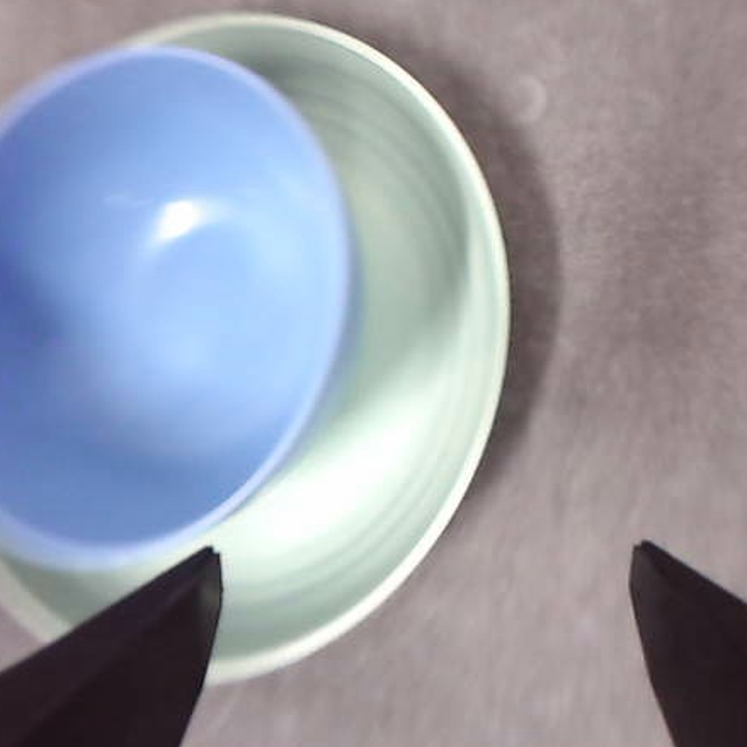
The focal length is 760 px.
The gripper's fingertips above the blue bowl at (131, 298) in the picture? no
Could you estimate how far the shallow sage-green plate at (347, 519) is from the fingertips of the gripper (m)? 0.118 metres
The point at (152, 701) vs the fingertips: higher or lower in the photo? lower
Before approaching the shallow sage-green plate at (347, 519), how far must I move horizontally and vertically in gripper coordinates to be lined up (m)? left: 0.024 metres; down: 0.053 metres
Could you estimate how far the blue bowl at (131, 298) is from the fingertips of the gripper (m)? 0.191 metres
